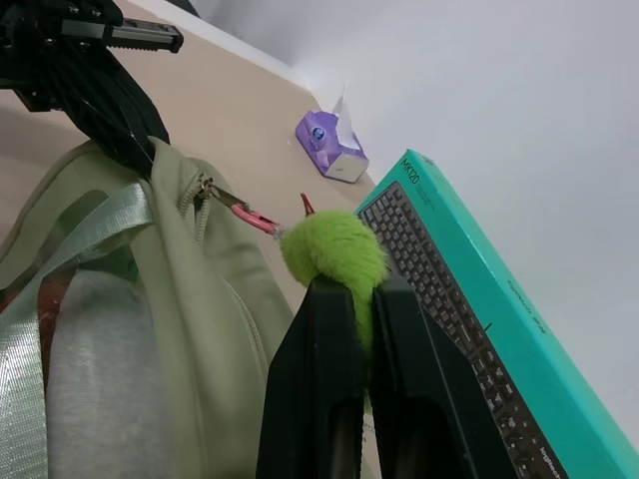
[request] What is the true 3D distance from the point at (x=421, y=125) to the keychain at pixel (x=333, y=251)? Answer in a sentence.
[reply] The distance from the point at (x=421, y=125) to the keychain at pixel (x=333, y=251) is 72.9 centimetres.
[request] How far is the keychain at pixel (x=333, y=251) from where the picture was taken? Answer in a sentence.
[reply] The camera sees the keychain at pixel (x=333, y=251) at a depth of 8.3 centimetres.
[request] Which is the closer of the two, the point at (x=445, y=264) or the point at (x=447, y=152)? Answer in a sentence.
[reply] From the camera's viewpoint, the closer of the point at (x=445, y=264) and the point at (x=447, y=152) is the point at (x=445, y=264).
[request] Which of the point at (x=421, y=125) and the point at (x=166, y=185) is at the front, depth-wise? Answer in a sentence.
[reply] Of the point at (x=421, y=125) and the point at (x=166, y=185), the one in front from the camera's view is the point at (x=166, y=185).
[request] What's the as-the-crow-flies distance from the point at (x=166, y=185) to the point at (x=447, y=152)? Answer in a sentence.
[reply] The straight-line distance between the point at (x=166, y=185) and the point at (x=447, y=152) is 64.1 centimetres.
